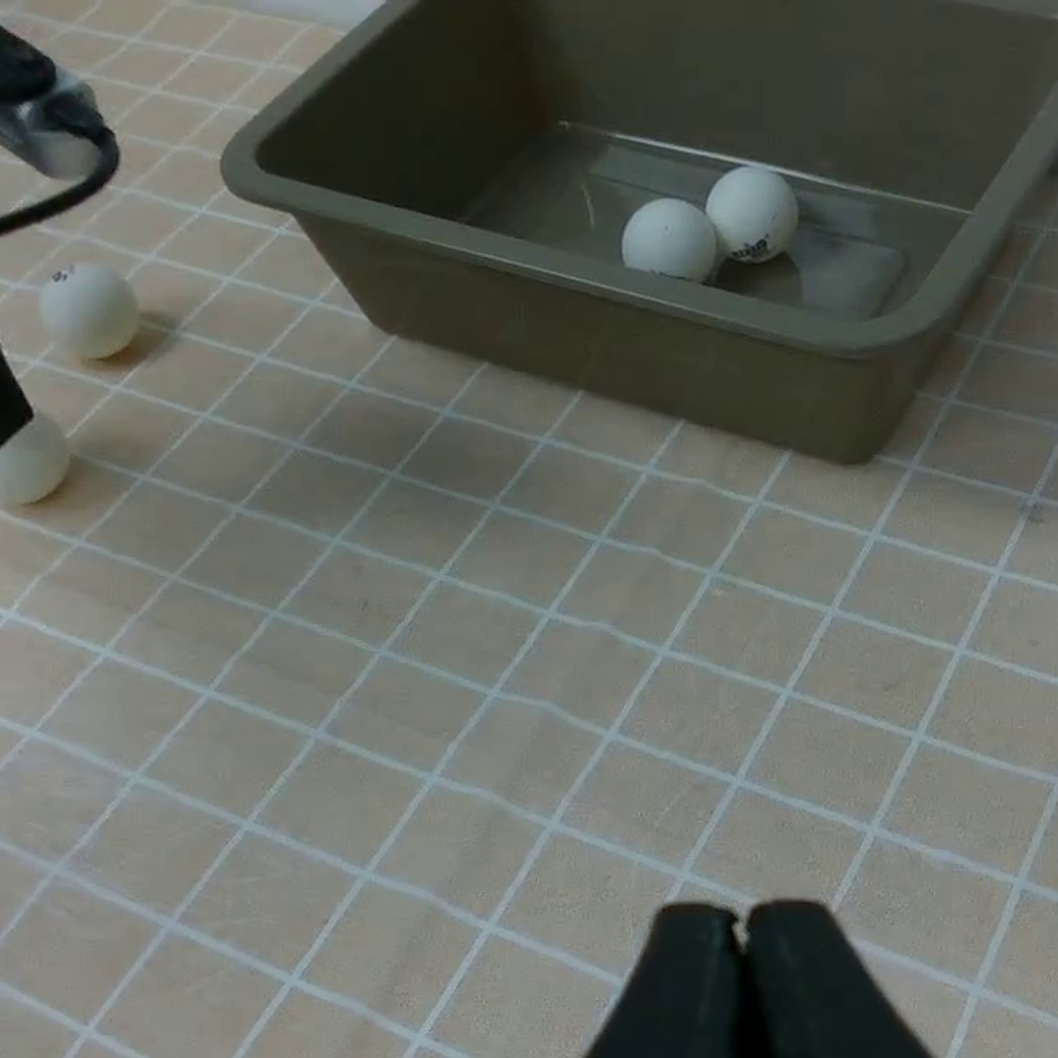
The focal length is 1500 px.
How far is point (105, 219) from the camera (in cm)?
73.4
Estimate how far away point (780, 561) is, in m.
0.553
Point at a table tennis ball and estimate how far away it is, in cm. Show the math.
Location: (752, 204)
Opposite edges: (736, 168), (772, 257)
Apparent size = sqrt((772 - 736)^2 + (257 - 168)^2) = 96 px
True size ≈ 4.0 cm
Depth = focal length * true size / apparent size = 1500 * 4.0 / 96 = 62.5 cm
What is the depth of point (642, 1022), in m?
0.094
